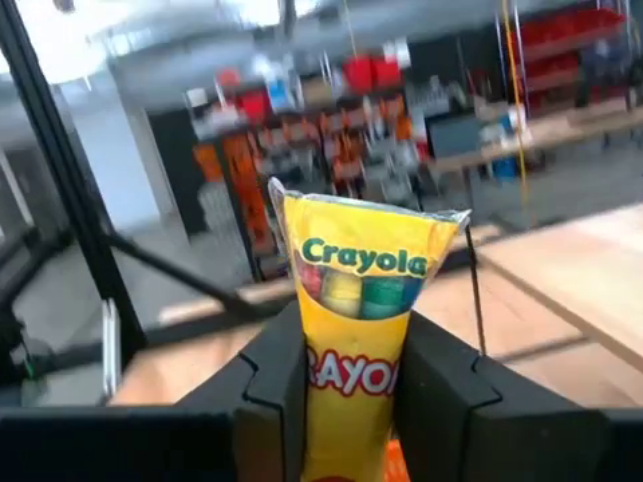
1. If I'm looking through this camera, how far away is the point at [190, 197]? Give it in m.
3.68
2. Which one is farther, camera-wise: the point at [109, 125] or the yellow crayola packet seen at [369, 322]?
point at [109, 125]
3. How far from the camera would you say the point at [572, 358] is? Give it in m.
0.49
4. Measure how far the yellow crayola packet seen at [369, 322] and the point at [452, 311] are from each other. Give it in m.
0.61
5. Along the viewing direction, how far away is the point at [3, 91]? Give it in m.
3.52
6. Is the point at [452, 311] located more distant from the camera compared to the point at [67, 316]?
No
